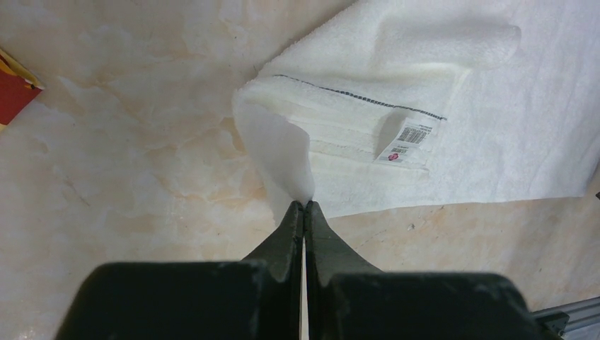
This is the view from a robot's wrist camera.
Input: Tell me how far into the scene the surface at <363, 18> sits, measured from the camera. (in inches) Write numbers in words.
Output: Nine inches.
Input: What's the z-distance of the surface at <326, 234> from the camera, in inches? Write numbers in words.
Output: Four inches.
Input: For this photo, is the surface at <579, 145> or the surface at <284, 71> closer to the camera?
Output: The surface at <284, 71>.
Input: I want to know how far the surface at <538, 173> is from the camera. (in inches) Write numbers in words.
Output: Fifteen inches.
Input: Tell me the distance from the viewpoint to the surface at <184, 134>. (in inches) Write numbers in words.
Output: Eight inches.
